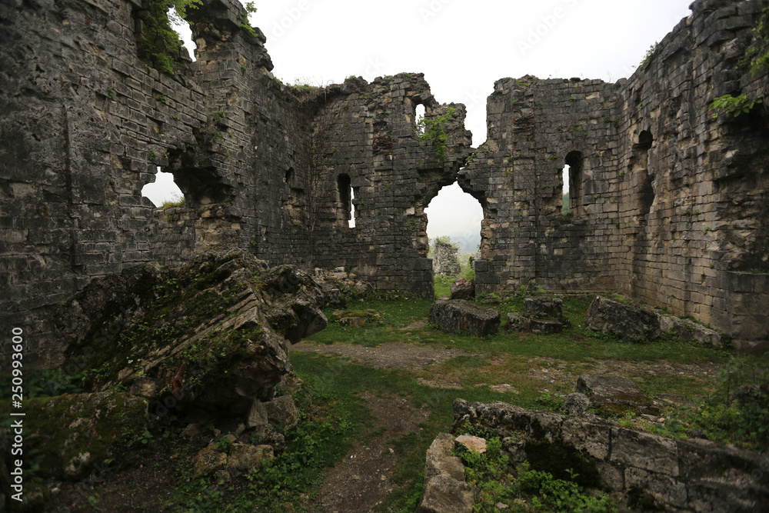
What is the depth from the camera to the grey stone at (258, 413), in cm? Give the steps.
Opposite edges: (256, 398), (256, 426)
Real size across the view ≈ 31.3 cm
Size in pixels = 426 - 398 = 28 px
Focal length ≈ 370 px
Depth = focal length · real size / size in pixels = 370 · 31.3 / 28 = 413.6 cm
